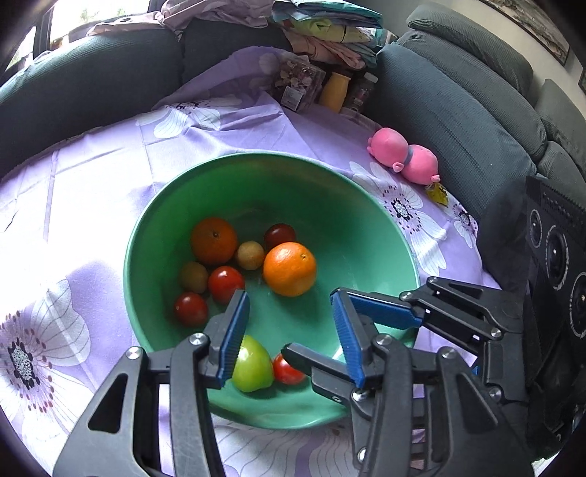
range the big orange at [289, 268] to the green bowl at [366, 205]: 9 cm
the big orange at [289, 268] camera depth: 17 cm
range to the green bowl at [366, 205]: 19 cm
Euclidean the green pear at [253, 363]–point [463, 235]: 53 cm
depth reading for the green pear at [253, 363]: 13 cm
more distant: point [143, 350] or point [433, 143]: point [433, 143]
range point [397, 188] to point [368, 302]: 35 cm
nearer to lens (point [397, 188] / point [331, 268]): point [331, 268]
